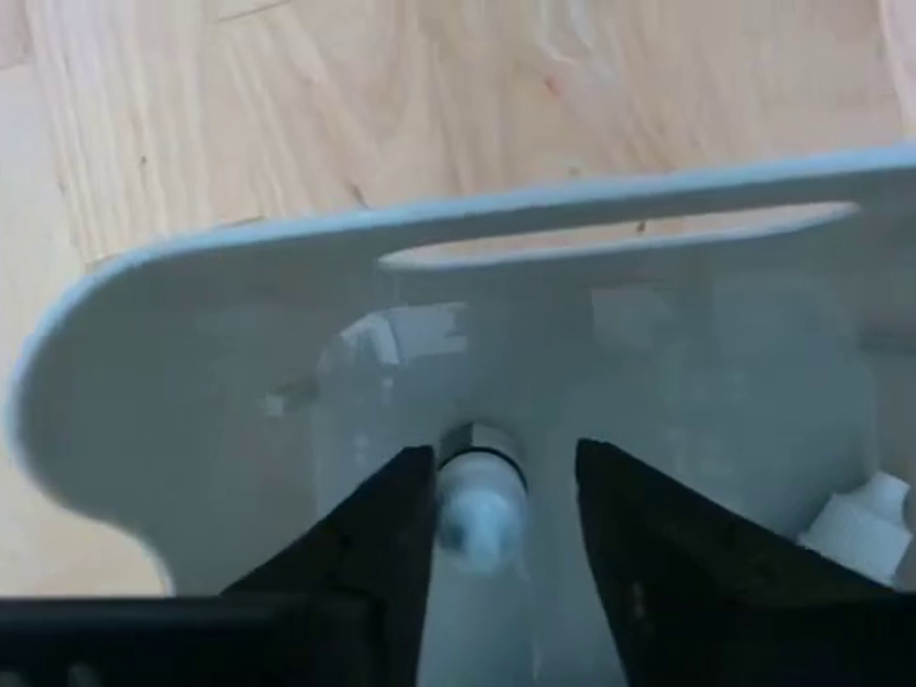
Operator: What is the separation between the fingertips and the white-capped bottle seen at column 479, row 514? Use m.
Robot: 0.012 meters.
